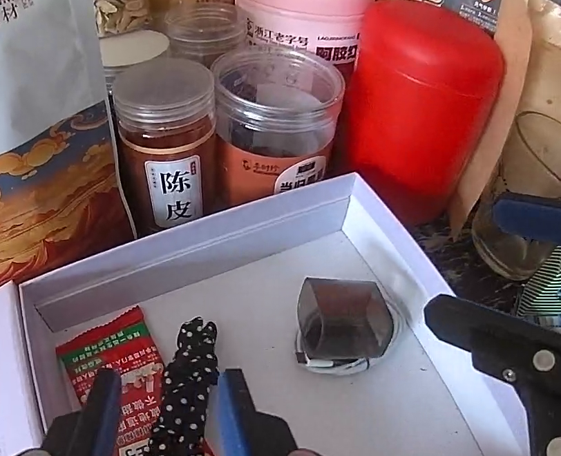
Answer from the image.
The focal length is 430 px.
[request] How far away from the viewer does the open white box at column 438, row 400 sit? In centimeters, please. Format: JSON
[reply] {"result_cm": 24.1}
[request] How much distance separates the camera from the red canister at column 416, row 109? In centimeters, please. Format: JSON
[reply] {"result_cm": 25.6}
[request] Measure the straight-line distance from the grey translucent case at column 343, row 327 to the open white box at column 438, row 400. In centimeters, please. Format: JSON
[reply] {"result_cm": 9.0}
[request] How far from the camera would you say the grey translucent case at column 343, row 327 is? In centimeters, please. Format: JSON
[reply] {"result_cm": 22.0}
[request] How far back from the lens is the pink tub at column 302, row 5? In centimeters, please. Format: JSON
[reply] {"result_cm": 26.2}
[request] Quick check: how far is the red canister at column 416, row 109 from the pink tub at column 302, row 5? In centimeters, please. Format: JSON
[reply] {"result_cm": 10.1}
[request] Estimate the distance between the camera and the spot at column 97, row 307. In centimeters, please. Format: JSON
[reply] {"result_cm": 24.0}
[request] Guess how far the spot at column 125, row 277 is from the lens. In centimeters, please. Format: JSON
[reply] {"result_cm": 23.6}
